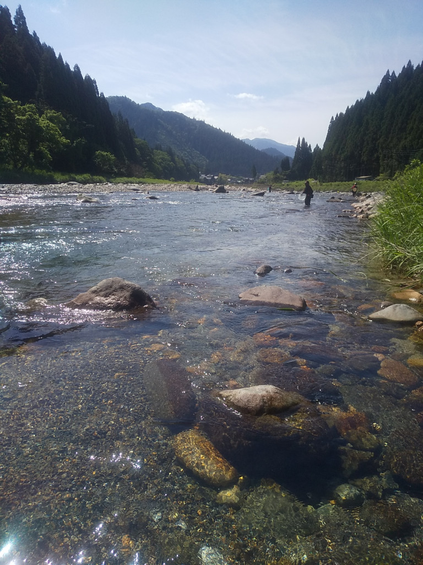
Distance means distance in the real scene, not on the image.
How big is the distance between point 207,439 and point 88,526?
1002 millimetres

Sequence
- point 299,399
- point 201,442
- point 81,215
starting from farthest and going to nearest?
point 81,215, point 299,399, point 201,442

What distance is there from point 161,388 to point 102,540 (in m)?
1.45

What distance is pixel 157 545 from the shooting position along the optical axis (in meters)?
1.79

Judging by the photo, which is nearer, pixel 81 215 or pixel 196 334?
pixel 196 334

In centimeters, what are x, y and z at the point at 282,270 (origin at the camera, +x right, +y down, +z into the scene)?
(178, -30, 795)

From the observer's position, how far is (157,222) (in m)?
15.9

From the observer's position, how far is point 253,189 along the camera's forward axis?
72.6m

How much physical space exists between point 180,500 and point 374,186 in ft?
217

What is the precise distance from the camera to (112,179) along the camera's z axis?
6206 cm

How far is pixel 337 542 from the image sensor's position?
6.01ft

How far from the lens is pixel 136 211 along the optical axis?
20.0 m

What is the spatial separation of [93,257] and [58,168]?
6176 centimetres

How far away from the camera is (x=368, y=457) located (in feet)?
8.00

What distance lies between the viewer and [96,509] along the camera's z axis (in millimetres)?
1975

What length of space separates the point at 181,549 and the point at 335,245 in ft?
36.0

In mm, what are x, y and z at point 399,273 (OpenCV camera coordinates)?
(4353, -198, 7402)

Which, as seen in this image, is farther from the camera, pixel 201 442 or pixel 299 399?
pixel 299 399

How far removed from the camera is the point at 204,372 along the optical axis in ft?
11.7

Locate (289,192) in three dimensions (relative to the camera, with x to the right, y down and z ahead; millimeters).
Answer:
(14613, -16664, 59375)

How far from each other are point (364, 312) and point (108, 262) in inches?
238

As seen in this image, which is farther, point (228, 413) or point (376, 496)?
point (228, 413)

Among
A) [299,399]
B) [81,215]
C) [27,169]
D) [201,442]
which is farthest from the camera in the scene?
[27,169]
